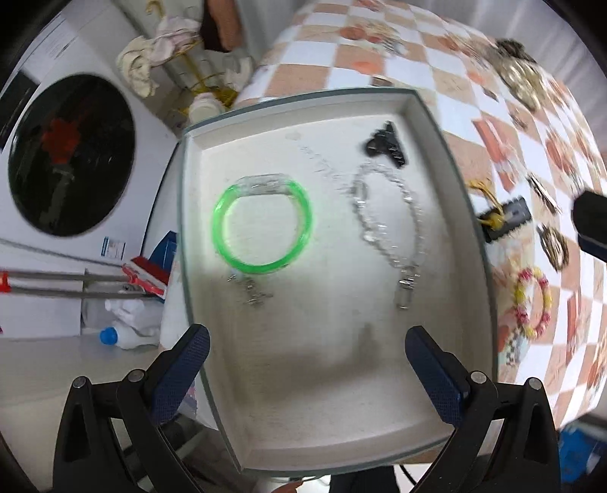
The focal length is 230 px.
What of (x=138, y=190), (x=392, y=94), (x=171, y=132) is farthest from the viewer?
(x=171, y=132)

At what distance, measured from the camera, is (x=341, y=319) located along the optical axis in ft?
0.522

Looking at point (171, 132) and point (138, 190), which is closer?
point (138, 190)

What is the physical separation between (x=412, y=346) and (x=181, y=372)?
98 millimetres

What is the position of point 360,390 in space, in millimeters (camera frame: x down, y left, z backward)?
(97, -41, -151)

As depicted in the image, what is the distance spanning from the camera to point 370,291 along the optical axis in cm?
16.0

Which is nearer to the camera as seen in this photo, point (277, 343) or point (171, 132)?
point (277, 343)

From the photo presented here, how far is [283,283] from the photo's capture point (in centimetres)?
16.6

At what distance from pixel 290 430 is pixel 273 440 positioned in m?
0.019

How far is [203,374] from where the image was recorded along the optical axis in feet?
0.448

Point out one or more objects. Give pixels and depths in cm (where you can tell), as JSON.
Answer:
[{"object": "green bangle", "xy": [262, 227]}, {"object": "small silver charm", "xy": [250, 290], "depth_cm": 16.7}, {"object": "washing machine", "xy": [68, 151]}, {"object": "beaded bracelet", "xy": [531, 303]}, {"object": "white tray", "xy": [323, 398], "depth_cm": 15.3}, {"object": "silver chain", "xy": [390, 224]}]

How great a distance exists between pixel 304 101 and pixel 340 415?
25.1 centimetres

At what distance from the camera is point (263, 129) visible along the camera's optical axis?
18.3 cm

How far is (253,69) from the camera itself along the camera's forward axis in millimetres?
648

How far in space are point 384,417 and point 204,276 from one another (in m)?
0.182

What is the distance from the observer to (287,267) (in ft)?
0.547

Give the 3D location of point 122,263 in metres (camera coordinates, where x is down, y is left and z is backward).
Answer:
(0.017, 0.680, -0.672)

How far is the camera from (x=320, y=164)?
17.6 centimetres
